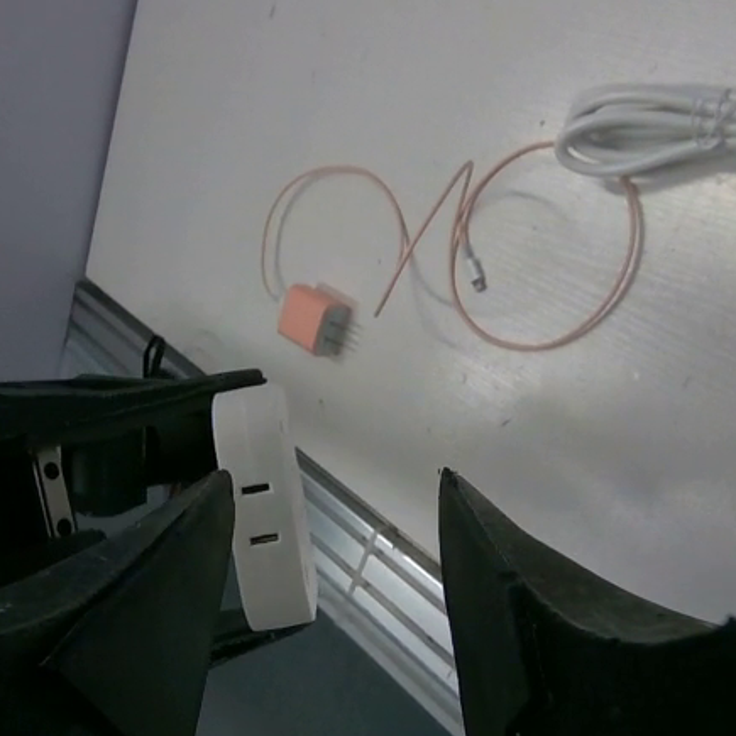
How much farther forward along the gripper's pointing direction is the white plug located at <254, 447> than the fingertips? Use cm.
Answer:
Looks like 1.6 centimeters.
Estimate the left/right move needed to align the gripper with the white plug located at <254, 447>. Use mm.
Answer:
I'd say 20 millimeters to the left.
